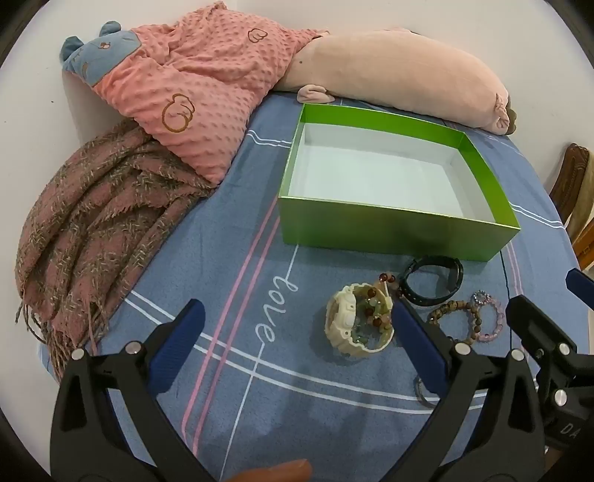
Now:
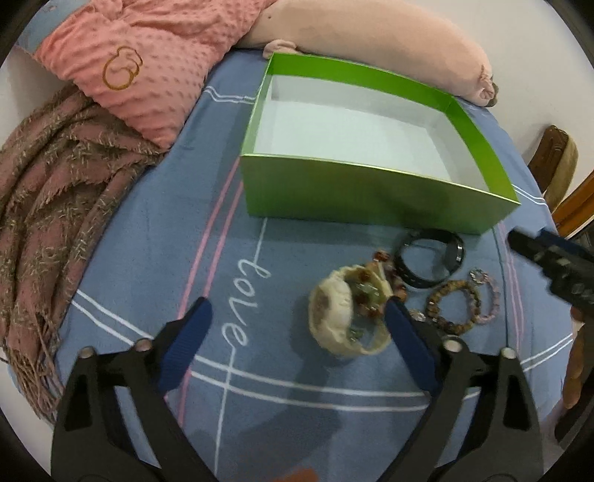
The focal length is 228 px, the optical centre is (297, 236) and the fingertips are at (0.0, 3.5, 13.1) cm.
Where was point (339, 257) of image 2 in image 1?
[355, 278]
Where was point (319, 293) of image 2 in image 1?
[334, 303]
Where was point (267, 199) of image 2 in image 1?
[299, 231]
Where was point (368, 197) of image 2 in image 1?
[383, 231]
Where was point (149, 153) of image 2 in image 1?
[202, 187]
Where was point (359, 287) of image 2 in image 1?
[367, 302]
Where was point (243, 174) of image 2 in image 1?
[280, 211]
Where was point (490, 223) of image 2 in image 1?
[496, 250]
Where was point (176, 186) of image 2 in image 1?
[226, 217]
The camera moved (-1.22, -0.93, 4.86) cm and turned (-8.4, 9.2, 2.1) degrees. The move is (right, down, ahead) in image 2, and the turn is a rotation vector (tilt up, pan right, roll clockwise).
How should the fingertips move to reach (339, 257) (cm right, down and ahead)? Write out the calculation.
In image 1: (355, 278)
Lens distortion: too large to triangulate
Depth ≈ 18.5 cm
Right of the camera = (x - centre x) * depth / focal length = (339 - 297) * 18.5 / 228 = 3.4 cm
Down from the camera = (y - centre y) * depth / focal length = (257 - 236) * 18.5 / 228 = 1.7 cm
From the fingertips = (right, down, depth) - fingertips = (3.4, 1.7, 18.5) - (0.0, 3.5, 13.1) = (3.4, -1.8, 5.4) cm
Between the fingers? no
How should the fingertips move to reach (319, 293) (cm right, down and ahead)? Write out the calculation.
In image 1: (334, 303)
Lens distortion: small
Without the rotation = (334, 303) rotated by (8.4, -9.2, -2.1) degrees = (298, 267)
Shift in y = 267 - 293 = -26 px
Pixels from centre = 267 - 236 = 31 px
Depth = (focal length * move down - pixels from centre * move ahead) / shift = (228 * (-0.93) - 31 * 4.86) / (-26) = (-212.04 - 150.66) / (-26) = -362.7 / (-26) = 13.9 cm
Right of the camera = (x - centre x) * depth / focal length = (319 - 297) * 13.9 / 228 = 1.3 cm
Down from the camera = (y - centre y) * depth / focal length = (293 - 236) * 13.9 / 228 = 3.5 cm
From the fingertips = (right, down, depth) - fingertips = (1.3, 3.5, 13.9) - (0.0, 3.5, 13.1) = (1.3, 0.0, 0.8) cm
Between the fingers? maybe
